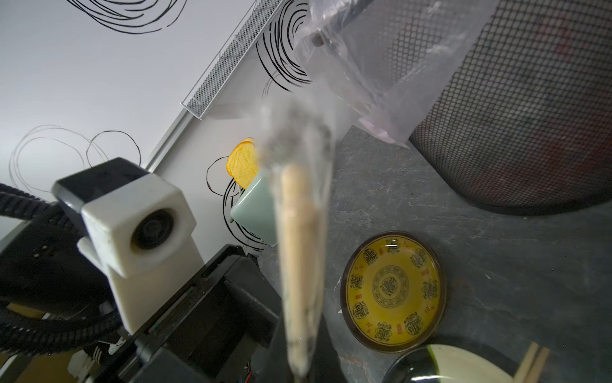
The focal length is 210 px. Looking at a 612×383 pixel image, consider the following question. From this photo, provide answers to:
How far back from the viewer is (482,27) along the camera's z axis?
0.365 feet

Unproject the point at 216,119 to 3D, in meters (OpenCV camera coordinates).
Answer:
(-0.240, -0.191, 0.614)

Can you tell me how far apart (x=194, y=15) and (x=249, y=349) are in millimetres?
696

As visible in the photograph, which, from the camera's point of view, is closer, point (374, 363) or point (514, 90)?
point (514, 90)

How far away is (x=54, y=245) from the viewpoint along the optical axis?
0.126 metres

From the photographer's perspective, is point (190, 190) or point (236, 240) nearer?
point (190, 190)

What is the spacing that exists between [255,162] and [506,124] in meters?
0.465

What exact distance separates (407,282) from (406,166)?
206mm

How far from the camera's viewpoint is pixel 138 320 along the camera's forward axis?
0.115 m

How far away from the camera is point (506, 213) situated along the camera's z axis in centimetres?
24.0

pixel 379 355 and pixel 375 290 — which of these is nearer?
pixel 379 355

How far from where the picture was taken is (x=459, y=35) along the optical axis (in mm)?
119

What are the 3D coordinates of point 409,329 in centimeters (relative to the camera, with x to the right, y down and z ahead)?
(12.7, 15.1, 24.8)

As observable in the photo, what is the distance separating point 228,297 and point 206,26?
2.149ft

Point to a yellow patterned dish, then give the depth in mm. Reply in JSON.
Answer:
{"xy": [392, 292], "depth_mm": 288}

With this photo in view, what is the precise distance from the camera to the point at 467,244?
0.842 ft

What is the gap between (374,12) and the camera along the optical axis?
12.5 cm

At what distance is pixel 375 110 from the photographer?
0.619 ft

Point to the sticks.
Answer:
(302, 248)
